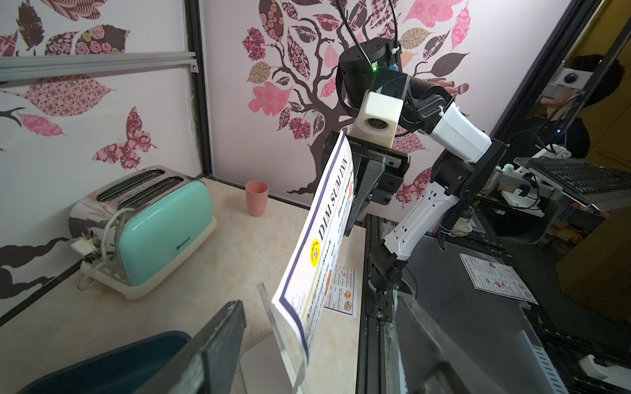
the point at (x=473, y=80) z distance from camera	632 millimeters
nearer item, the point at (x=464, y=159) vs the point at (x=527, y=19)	the point at (x=464, y=159)
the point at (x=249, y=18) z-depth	682 millimeters
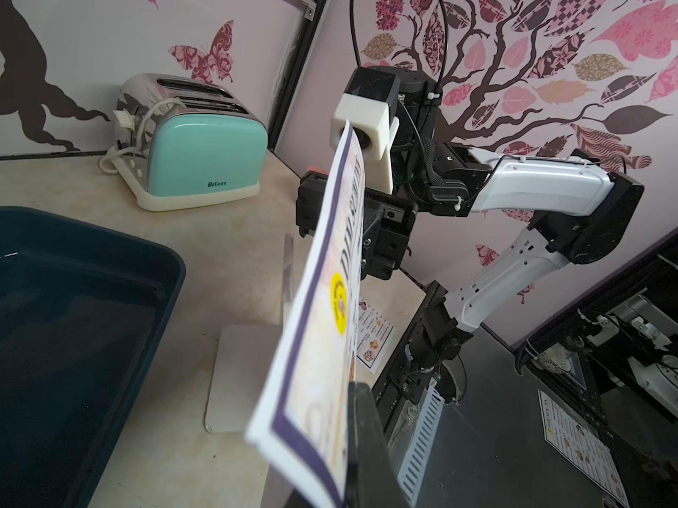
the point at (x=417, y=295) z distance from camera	789 millimeters
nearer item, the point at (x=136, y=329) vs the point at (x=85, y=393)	the point at (x=85, y=393)
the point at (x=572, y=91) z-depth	587 millimeters
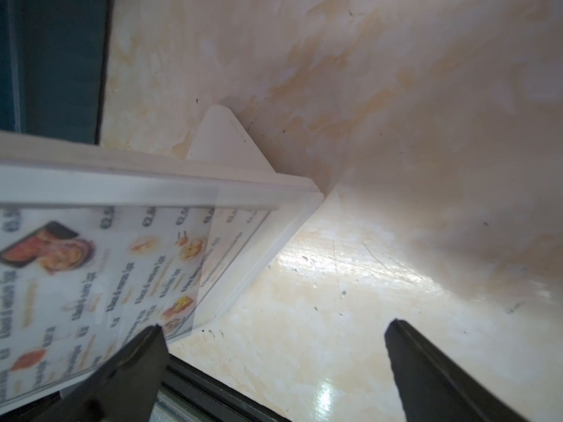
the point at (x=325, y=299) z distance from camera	166 millimeters
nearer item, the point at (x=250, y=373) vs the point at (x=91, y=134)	the point at (x=250, y=373)
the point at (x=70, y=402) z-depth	61 millimeters
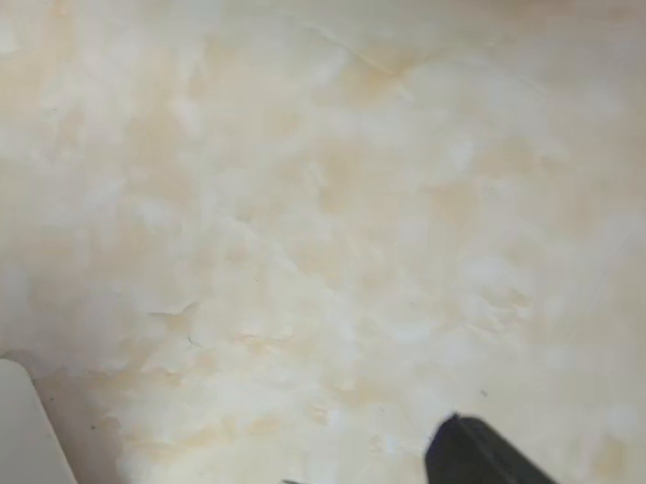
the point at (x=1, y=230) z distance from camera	339 millimeters
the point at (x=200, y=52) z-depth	366 millimeters
